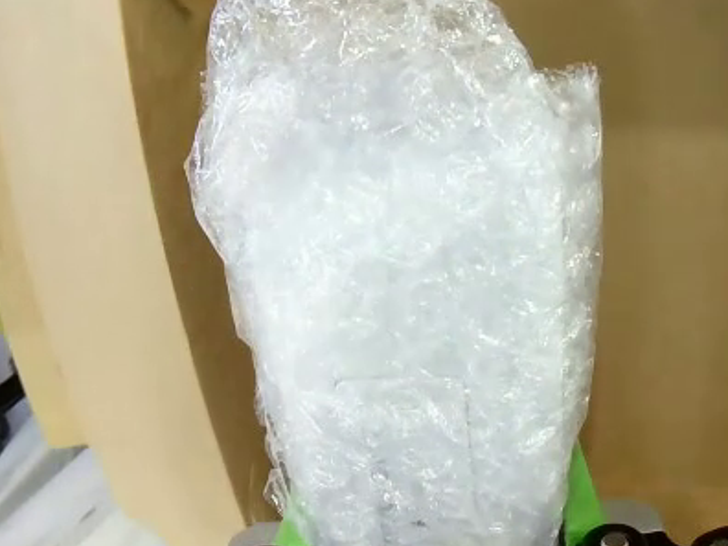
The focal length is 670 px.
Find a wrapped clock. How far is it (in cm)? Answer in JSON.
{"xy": [403, 309], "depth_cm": 9.4}
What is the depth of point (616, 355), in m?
0.245
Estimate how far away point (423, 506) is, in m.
0.108
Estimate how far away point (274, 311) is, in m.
0.095
